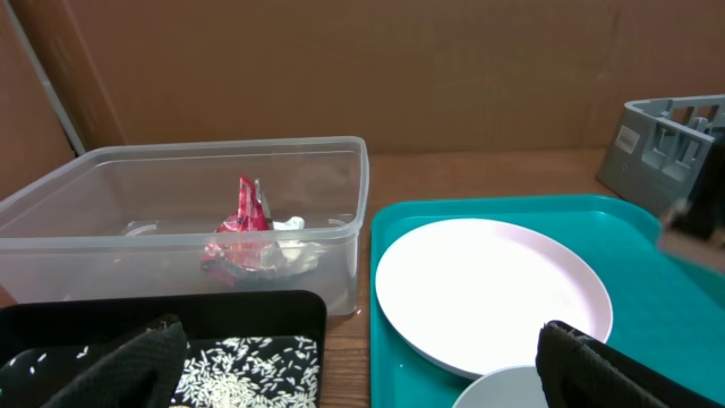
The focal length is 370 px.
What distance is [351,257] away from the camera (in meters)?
0.275

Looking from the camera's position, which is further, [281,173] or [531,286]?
[281,173]

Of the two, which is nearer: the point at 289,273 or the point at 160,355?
the point at 160,355

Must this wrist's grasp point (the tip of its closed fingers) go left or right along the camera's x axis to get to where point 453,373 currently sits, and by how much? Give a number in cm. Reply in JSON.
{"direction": "right", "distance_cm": 6.5}

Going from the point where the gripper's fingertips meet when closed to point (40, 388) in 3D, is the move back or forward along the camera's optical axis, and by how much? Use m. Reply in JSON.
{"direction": "back", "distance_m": 0.037}

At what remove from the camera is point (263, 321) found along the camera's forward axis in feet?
0.947

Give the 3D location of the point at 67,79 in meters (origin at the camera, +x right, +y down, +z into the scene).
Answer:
(-0.510, -0.216, 0.627)

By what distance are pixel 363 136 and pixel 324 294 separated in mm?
368

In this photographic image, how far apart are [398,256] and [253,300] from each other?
0.137 m

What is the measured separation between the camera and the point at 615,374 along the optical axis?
6.8 centimetres

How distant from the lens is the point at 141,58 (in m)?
0.580

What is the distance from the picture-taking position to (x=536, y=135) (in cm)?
59.0

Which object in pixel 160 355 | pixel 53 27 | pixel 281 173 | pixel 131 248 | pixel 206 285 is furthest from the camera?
pixel 53 27

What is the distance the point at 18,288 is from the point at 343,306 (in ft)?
0.876

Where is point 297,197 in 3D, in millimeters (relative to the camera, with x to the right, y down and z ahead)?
(-80, -9, 444)

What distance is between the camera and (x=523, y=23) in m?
0.506

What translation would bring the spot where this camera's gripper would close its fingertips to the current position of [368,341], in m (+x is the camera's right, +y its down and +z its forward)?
(0.005, 0.075, 0.197)

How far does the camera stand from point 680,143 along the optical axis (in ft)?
1.255

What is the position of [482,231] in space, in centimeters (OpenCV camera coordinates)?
(12.3, 2.7, 38.1)

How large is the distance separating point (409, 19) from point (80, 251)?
470mm

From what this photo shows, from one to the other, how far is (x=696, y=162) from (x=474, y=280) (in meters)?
0.259

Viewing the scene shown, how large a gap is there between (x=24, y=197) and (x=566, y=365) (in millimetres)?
434

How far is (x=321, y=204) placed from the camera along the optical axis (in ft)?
1.472

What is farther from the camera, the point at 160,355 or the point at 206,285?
the point at 206,285

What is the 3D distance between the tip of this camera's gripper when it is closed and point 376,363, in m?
0.181

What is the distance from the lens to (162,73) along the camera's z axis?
58.8 cm

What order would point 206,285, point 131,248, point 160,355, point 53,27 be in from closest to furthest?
point 160,355
point 131,248
point 206,285
point 53,27
